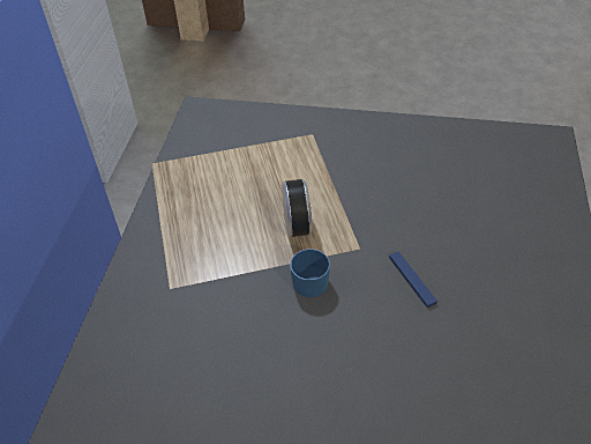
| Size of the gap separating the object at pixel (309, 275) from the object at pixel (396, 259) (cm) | 9.9 cm |
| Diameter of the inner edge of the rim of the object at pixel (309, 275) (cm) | 5.2 cm |
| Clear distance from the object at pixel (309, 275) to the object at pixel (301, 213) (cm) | 4.0 cm |
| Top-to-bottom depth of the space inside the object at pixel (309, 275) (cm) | 3.5 cm |
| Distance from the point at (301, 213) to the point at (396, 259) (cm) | 15.5 cm |
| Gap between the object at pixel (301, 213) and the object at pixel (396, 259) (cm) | 12.0 cm |
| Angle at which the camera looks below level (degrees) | 48° |
